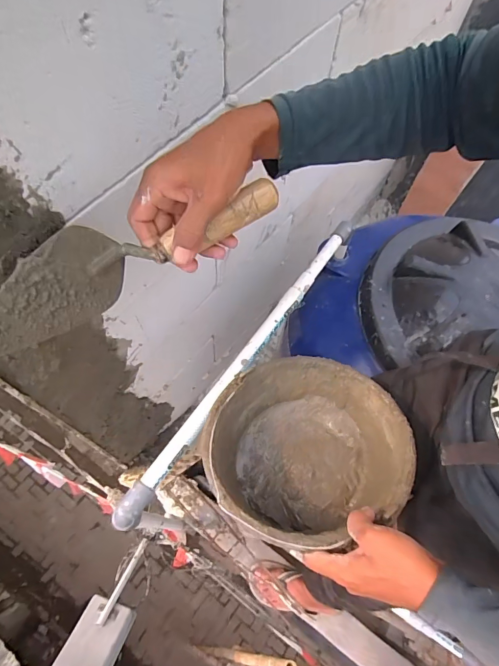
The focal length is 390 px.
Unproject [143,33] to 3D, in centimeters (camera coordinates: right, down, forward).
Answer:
(-9.5, -26.6, 37.0)

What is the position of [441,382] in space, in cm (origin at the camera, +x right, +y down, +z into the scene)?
(27.1, 7.3, 55.7)

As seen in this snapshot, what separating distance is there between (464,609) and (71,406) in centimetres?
58.4

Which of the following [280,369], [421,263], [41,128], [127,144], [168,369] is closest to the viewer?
[41,128]

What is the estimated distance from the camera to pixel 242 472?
555mm

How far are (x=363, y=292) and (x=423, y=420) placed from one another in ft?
0.954

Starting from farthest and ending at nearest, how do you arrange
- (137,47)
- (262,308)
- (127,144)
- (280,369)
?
(262,308) > (280,369) > (127,144) > (137,47)

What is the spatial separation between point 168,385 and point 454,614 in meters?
0.764

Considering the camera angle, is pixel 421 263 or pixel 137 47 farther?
pixel 421 263

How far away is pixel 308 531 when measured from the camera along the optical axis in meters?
0.499

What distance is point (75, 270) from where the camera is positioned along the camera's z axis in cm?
36.2

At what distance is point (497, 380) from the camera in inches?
15.50

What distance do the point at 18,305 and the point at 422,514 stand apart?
21.67 inches

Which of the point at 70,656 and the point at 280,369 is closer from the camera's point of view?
the point at 280,369

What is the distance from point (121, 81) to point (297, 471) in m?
0.504

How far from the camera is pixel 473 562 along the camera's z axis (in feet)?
1.603

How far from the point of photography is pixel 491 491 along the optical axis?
445mm

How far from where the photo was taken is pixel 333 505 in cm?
52.1

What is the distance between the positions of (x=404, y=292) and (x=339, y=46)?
1.379 ft

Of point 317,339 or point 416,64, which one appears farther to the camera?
point 317,339

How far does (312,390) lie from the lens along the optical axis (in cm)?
58.4

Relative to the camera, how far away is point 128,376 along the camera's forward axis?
0.745 m

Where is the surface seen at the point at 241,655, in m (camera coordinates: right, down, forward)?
(-0.042, 1.721, 1.982)
